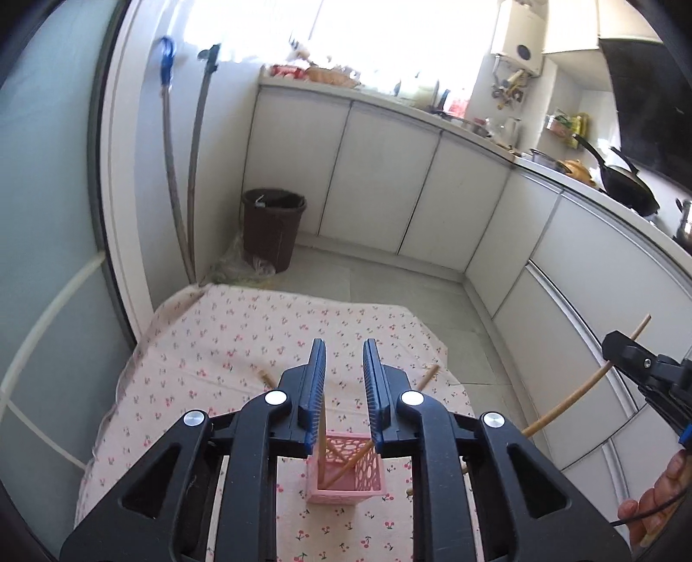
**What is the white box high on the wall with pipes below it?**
It is a water heater.

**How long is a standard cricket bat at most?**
About 96.5 cm

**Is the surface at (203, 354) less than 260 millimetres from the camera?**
nope

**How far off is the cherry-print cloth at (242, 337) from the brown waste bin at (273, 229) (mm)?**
578 millimetres

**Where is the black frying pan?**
The black frying pan is on the counter on the right.

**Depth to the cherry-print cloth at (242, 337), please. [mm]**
454 millimetres

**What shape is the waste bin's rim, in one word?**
Round

